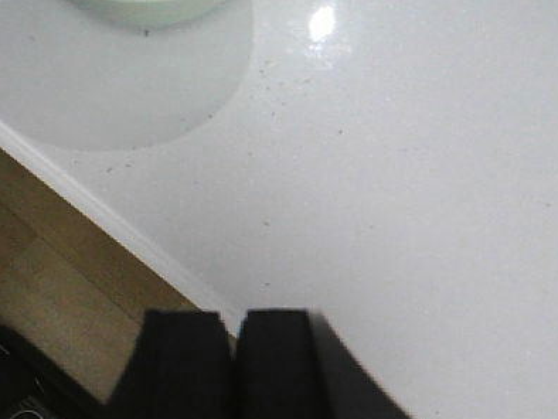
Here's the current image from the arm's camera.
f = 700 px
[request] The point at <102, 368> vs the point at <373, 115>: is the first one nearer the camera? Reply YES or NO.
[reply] NO.
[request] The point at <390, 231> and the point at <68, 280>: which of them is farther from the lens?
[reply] The point at <68, 280>.
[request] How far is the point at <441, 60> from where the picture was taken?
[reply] 37.1 centimetres.
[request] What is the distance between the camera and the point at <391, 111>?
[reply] 36.0 centimetres.
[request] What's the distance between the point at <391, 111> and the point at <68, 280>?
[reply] 94.3 centimetres.
